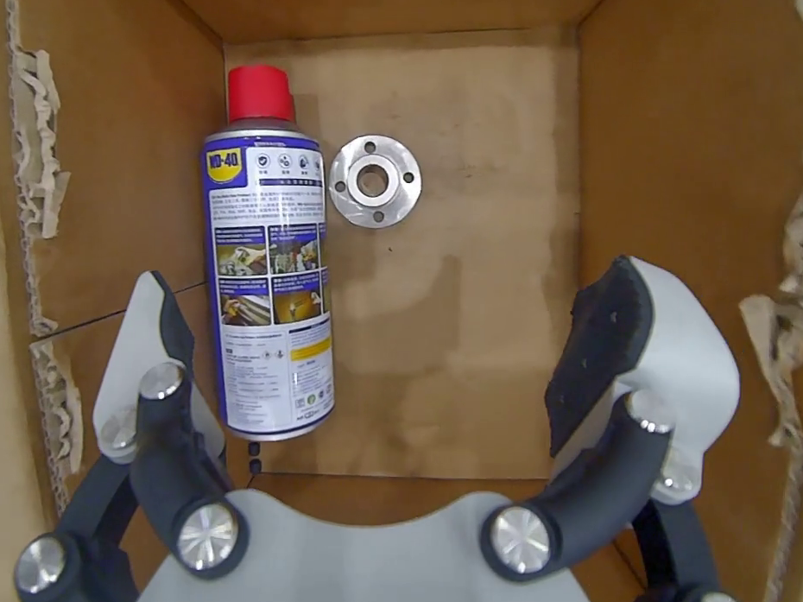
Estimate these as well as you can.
Comparing the round metal flange at (376, 173) and the spray can at (261, 169), the smaller distance from the camera belongs to the spray can.
The physical width of the spray can at (261, 169) comes out to 5.9 cm.
The longest side of the spray can at (261, 169) is approximately 19.3 cm.
